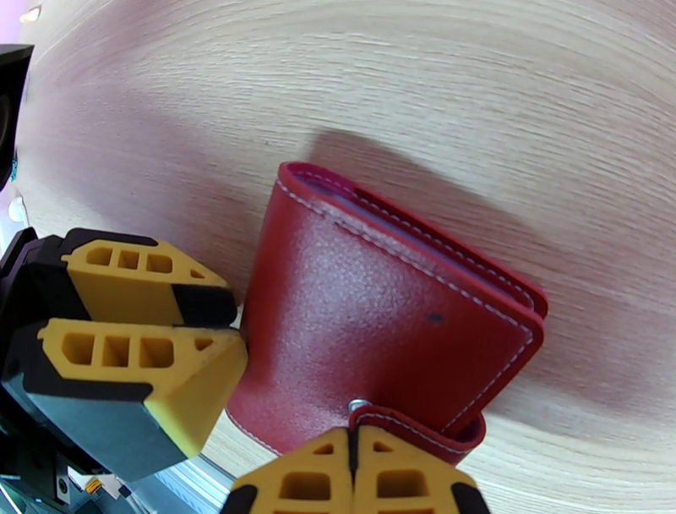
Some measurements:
distance camera to the spot at pixel x=295, y=106 (mm): 89
the spot at pixel x=122, y=104 distance to camera (mm): 123
d_depth(the spot at pixel x=173, y=136, the spot at pixel x=228, y=33) (mm): 24
